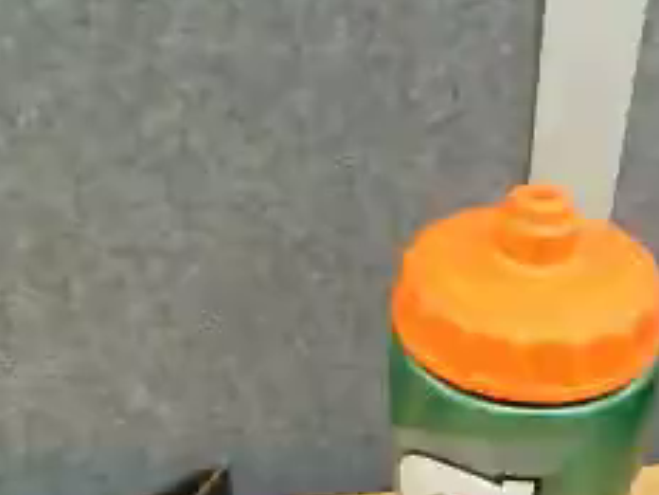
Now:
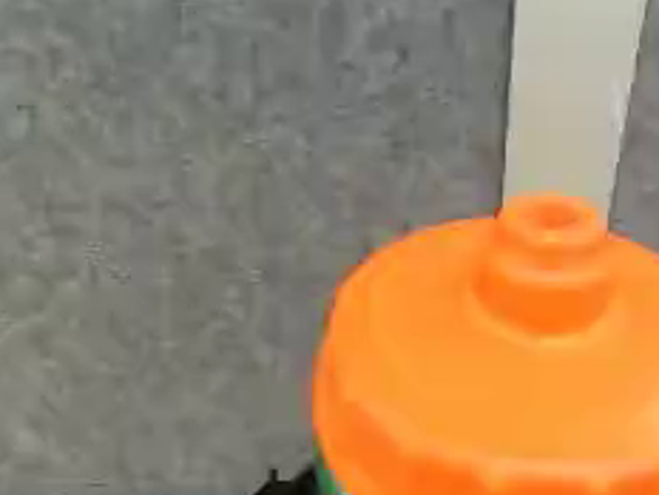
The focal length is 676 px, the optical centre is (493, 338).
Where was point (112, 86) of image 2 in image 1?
[243, 117]
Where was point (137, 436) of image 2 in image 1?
[227, 396]
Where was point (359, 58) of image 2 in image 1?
[424, 97]
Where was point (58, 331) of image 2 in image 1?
[178, 306]
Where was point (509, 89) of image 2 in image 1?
[535, 121]
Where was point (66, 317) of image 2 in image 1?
[186, 293]
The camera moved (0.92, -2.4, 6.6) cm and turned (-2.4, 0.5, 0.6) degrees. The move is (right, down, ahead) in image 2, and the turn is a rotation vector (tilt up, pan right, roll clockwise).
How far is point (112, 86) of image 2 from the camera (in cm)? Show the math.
Match in image 1: (243, 117)
Lens distortion: small
With the camera's turn undone = (243, 117) rotated by (2.4, -0.5, -0.6) degrees = (230, 87)
Parallax in x = 230 - 112 = 118 px
Pixels from centre = 230 - 493 = -263 px
Depth = (focal length * move right - pixels from centre * move ahead) / parallax = (676 * 0.92 - (-263) * 6.6) / 118 = (621.92 - (-1735.8)) / 118 = 2357.72 / 118 = 20.0 cm
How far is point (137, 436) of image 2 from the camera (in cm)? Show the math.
Match in image 1: (227, 396)
Lens distortion: small
With the camera's turn undone = (227, 396) rotated by (2.4, -0.5, -0.6) degrees = (221, 371)
Parallax in x = 221 - 137 = 84 px
Pixels from centre = 221 - 493 = -272 px
Depth = (focal length * move right - pixels from centre * move ahead) / parallax = (676 * 0.92 - (-272) * 6.6) / 84 = (621.92 - (-1795.2)) / 84 = 2417.12 / 84 = 28.8 cm
